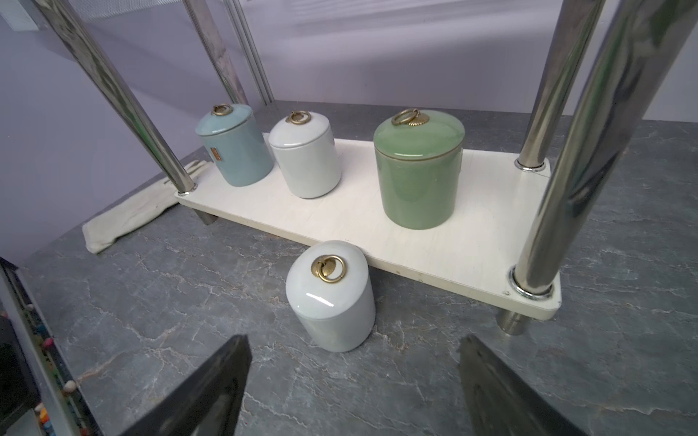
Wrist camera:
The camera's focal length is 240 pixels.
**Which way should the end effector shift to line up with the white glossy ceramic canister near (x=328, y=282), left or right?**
Left.

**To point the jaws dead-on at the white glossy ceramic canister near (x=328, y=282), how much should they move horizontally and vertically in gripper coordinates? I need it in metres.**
Left 0.019 metres / down 0.049 metres.

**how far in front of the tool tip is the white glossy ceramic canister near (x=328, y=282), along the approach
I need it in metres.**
About 0.092 metres.

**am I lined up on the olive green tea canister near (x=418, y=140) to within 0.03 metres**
No.

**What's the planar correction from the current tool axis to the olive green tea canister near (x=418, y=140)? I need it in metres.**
Right 0.055 metres / up 0.047 metres.

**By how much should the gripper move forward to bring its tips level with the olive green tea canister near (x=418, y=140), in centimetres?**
About 14.6 centimetres.

